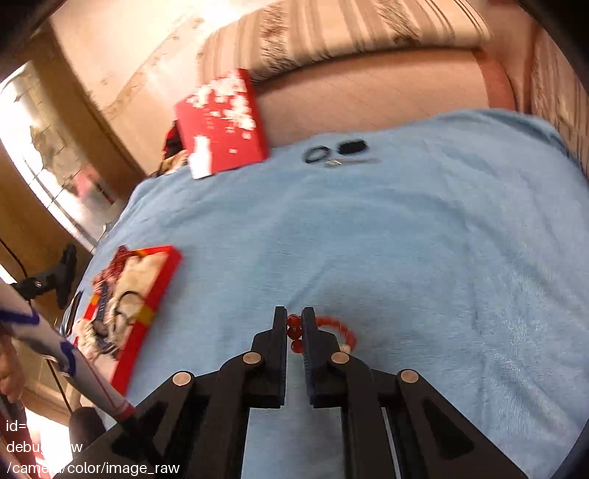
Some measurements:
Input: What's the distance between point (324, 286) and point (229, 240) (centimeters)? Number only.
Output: 17.2
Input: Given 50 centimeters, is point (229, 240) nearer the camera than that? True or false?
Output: true
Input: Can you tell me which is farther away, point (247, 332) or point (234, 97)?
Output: point (234, 97)
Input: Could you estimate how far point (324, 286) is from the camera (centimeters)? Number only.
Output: 22.3
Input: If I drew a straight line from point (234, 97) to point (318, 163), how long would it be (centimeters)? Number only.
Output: 26.4
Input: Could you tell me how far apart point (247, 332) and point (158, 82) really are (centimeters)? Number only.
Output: 116.9
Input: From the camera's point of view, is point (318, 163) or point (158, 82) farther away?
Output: point (158, 82)
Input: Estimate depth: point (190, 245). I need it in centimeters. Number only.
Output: 37.0
